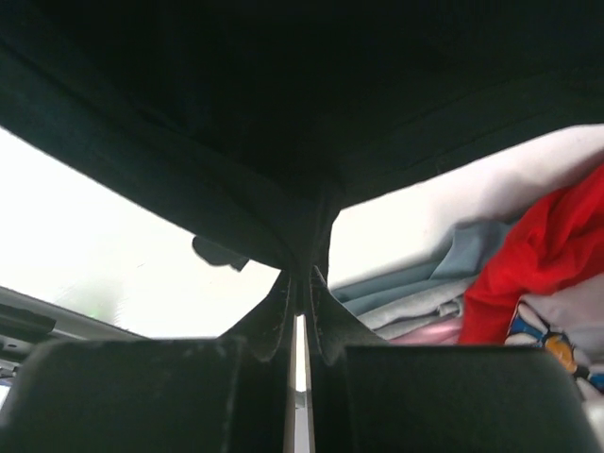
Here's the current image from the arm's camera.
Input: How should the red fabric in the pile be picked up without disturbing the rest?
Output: Grip only the red fabric and lift it slowly so the pieces next to it don't get dragged along.
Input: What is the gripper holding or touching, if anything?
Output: The gripper's tips are at a piece of dark fabric and appear to be pinching it.
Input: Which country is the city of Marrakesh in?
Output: Morocco
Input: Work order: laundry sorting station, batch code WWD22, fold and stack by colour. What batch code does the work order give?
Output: The batch code is WWD22.
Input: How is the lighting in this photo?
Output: The light is uneven, with the white surface on the left very bright and the dark areas showing little detail.
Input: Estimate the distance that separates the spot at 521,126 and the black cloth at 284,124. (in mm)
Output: It's about 107 mm.
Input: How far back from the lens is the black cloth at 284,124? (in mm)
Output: Around 155 mm.
